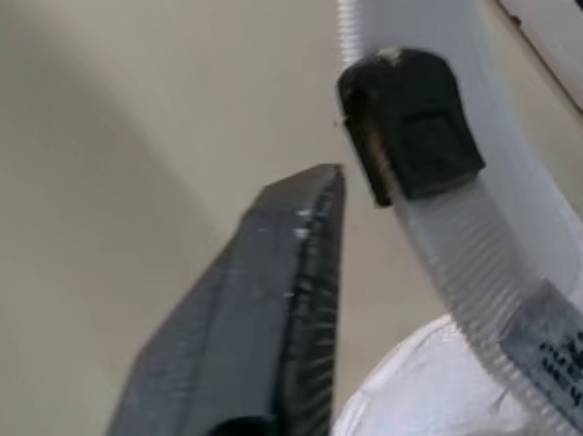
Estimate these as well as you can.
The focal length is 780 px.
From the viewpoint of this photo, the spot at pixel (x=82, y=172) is 15.0 centimetres away.
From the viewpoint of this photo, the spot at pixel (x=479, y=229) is 9.2 centimetres away.
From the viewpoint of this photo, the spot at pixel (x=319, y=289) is 7.4 centimetres away.
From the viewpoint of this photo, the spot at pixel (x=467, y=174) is 9.2 centimetres away.
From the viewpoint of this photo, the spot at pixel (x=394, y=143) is 8.9 centimetres away.
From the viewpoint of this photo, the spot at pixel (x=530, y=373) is 9.1 centimetres away.
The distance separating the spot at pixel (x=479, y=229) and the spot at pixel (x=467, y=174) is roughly 0.7 centimetres.
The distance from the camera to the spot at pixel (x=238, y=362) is 6.5 centimetres.
